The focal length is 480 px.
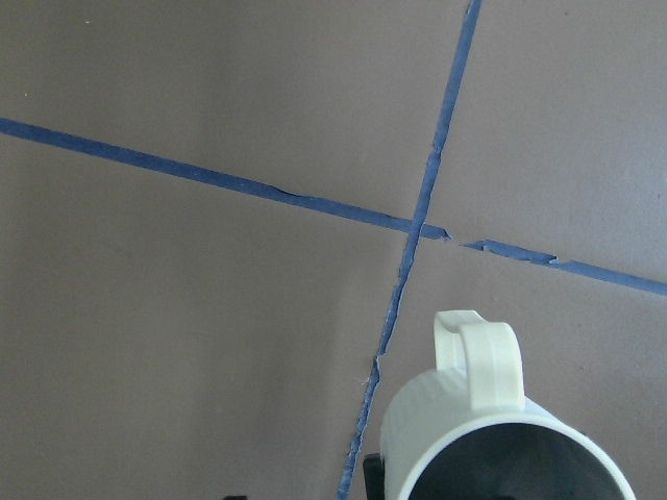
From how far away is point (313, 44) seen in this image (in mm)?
338

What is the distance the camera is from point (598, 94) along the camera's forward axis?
0.380m

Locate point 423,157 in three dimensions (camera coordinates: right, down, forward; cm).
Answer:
(6.7, -7.2, 36.4)

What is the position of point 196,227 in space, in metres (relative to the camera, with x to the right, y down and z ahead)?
(-0.098, -0.018, 0.344)

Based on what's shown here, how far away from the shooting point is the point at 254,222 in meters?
0.350

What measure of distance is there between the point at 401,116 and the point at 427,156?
0.036 m

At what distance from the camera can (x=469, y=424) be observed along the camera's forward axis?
207 mm

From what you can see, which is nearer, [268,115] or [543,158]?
[268,115]

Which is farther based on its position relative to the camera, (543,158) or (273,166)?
(543,158)

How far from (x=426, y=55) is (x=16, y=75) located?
0.277 meters

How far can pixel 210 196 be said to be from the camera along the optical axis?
1.124 feet

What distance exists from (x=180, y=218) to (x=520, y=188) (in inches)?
10.20

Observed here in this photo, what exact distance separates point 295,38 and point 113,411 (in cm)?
29.8

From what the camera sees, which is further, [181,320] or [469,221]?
[469,221]

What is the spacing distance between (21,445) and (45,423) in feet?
0.077

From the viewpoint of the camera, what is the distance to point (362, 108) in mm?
351

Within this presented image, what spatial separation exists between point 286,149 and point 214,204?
0.064 meters

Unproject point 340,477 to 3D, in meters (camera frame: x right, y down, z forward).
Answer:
(0.005, 0.182, 0.393)

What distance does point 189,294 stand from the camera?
0.351 m

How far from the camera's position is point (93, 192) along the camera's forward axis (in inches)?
12.97

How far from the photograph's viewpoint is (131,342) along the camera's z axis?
0.349 metres
